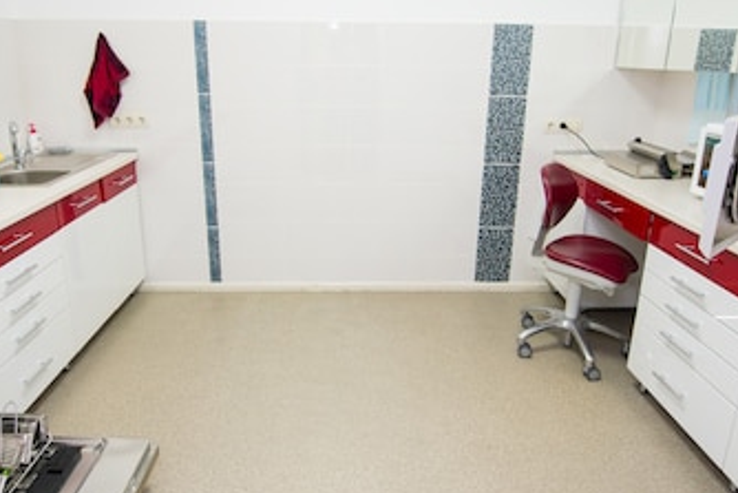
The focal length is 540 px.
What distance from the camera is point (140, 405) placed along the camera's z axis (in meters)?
2.42

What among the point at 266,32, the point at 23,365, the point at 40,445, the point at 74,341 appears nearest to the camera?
the point at 40,445

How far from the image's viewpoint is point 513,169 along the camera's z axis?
334cm

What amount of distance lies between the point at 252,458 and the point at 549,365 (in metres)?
1.52

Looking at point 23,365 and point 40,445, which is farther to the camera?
point 23,365

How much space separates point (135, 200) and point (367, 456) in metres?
2.08

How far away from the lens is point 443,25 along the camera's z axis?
10.0 ft

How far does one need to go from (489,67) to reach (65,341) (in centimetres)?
267

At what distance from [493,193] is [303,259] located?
4.19ft

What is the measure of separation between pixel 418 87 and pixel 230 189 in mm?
1306

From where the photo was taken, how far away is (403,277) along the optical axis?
11.7ft

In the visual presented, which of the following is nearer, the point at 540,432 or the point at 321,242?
the point at 540,432

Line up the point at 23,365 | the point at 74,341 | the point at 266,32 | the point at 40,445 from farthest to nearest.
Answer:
the point at 266,32, the point at 74,341, the point at 23,365, the point at 40,445

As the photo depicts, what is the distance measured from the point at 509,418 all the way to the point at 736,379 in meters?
0.87

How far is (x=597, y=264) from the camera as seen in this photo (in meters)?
2.61

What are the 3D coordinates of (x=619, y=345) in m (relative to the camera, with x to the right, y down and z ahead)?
(1.34, 0.52, 2.99)

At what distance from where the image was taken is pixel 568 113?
3239 millimetres

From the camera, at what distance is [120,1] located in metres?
2.94

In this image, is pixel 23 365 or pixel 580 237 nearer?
pixel 23 365

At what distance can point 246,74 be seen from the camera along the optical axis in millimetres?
3091

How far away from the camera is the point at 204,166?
10.7 ft

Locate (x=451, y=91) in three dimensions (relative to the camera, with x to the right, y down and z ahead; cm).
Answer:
(49, -94, 318)

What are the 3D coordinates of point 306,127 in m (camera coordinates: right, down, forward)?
(-0.39, -0.73, 3.21)
